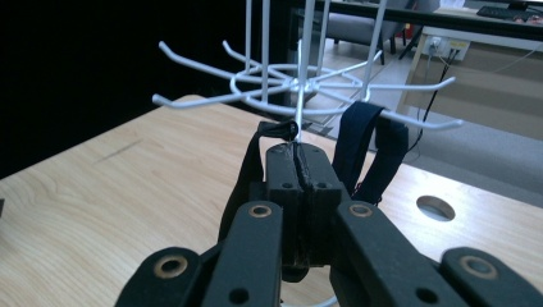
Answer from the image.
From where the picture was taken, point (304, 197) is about 0.085 m away.
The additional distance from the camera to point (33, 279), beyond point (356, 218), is 0.216 m.
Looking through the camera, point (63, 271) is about 0.291 m away.
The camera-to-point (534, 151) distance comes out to 1.719 m.
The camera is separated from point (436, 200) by 0.408 m.
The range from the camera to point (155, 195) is 0.387 m.
